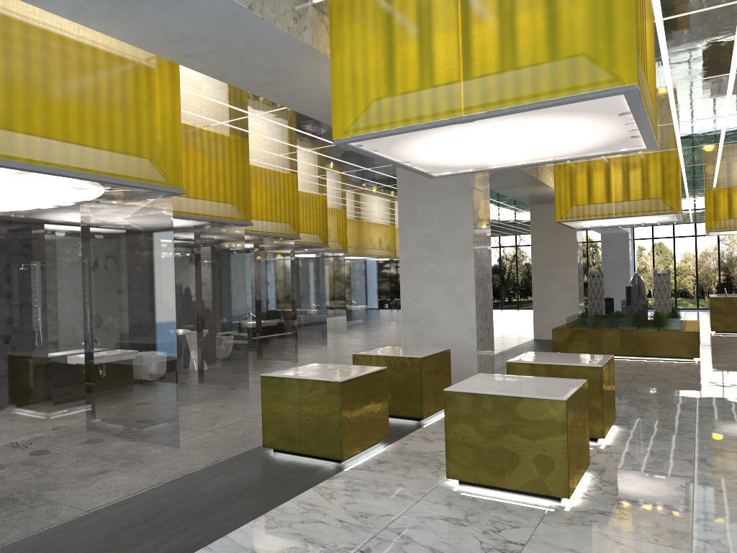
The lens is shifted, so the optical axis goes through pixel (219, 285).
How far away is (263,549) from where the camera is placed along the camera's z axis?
5663 millimetres

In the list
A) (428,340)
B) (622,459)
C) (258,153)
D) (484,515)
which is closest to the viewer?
(484,515)

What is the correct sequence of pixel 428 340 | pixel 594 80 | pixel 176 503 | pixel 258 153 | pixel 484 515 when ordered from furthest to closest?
pixel 258 153
pixel 428 340
pixel 176 503
pixel 484 515
pixel 594 80

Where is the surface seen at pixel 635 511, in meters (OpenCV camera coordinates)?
(4.29, 2.33, 6.34)

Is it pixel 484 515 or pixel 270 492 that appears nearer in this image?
pixel 484 515

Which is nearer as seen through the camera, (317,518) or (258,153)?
(317,518)

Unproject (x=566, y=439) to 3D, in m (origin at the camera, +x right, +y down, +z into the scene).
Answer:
(3.66, 1.62, 6.48)

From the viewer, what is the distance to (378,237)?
3553cm

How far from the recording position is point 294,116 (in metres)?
12.6

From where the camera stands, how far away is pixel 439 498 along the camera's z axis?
22.6 ft

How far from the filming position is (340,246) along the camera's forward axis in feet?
92.9

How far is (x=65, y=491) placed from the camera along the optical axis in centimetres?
745

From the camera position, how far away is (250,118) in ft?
41.7

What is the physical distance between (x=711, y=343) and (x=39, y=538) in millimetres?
24585

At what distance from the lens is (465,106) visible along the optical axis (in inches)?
255

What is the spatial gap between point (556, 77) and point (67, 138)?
5438 mm

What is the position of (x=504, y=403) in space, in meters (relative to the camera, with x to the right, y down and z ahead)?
(3.18, 1.31, 6.85)

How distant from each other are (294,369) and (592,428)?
14.3 feet

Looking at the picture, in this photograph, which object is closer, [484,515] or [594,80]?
[594,80]

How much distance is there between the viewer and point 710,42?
30.1 ft

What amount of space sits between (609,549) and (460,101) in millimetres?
4513

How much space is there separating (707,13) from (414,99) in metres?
4.79

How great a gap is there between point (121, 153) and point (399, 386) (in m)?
6.16
